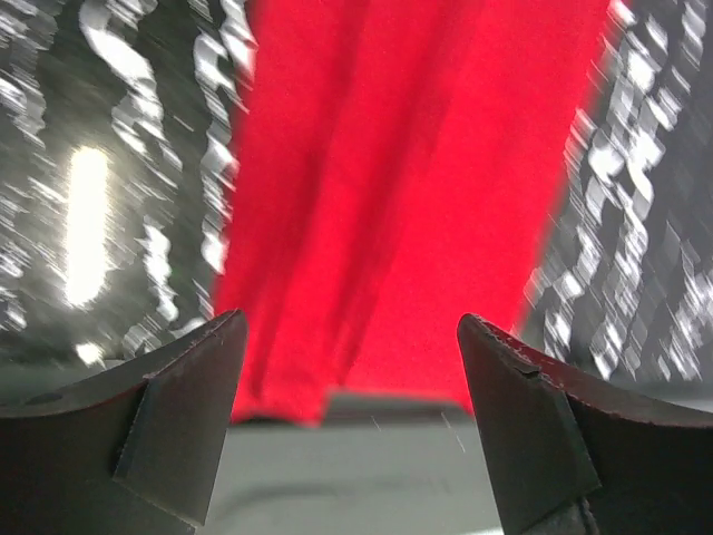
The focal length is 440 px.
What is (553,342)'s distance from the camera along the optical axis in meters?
0.369

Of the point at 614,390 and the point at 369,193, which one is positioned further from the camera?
the point at 369,193

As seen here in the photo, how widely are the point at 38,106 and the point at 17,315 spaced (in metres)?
0.113

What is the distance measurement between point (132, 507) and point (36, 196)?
0.216m

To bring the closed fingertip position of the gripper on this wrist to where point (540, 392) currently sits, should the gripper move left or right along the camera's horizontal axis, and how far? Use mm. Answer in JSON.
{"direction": "right", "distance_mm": 39}

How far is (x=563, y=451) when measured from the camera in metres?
0.077

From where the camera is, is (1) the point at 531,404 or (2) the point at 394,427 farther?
(2) the point at 394,427

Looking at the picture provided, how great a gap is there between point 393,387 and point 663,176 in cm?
29.3

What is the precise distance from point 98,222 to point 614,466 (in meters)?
0.259

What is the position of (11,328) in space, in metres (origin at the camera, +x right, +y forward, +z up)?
(-0.191, 0.236, -0.031)

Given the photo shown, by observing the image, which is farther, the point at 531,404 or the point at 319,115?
the point at 319,115

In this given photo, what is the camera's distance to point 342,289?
291 mm

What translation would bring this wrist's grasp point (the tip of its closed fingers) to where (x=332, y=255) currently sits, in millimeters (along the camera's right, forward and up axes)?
(-15, 135, 30)

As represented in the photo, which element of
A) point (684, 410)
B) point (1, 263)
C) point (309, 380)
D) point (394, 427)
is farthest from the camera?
point (394, 427)

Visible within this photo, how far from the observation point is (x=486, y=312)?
337 millimetres

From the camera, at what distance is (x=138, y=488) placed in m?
0.077

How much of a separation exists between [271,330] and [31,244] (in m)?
0.140

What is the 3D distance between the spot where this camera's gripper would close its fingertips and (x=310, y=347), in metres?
0.151

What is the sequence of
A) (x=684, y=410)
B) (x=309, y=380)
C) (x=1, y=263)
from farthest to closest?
1. (x=309, y=380)
2. (x=1, y=263)
3. (x=684, y=410)

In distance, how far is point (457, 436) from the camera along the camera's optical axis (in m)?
0.354

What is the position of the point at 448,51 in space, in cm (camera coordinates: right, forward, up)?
(5.9, 28.0, 14.3)

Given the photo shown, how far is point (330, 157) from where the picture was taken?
270 mm

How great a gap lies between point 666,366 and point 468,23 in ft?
1.231

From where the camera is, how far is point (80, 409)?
0.219 ft

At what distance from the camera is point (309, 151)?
0.873 feet

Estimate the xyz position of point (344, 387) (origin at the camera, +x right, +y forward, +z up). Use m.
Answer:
(-0.010, 0.311, -0.083)

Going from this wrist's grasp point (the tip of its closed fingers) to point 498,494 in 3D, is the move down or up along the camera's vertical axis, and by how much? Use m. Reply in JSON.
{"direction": "down", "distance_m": 0.039}
